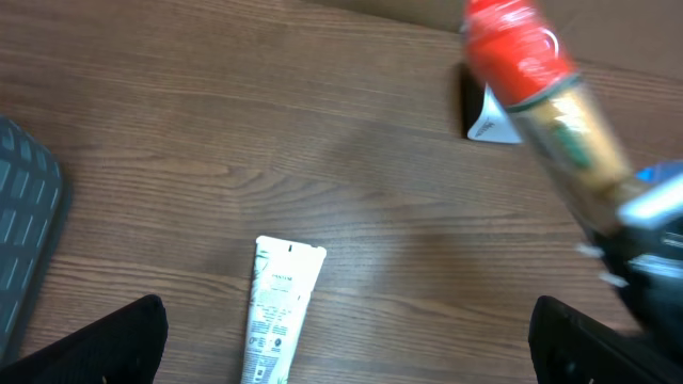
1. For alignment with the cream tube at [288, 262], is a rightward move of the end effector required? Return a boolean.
False
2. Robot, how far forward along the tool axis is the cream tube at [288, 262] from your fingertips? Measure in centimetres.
~22.8 cm.
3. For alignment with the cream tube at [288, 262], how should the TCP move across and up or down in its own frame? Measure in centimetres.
5.9 cm left / 15.7 cm down.
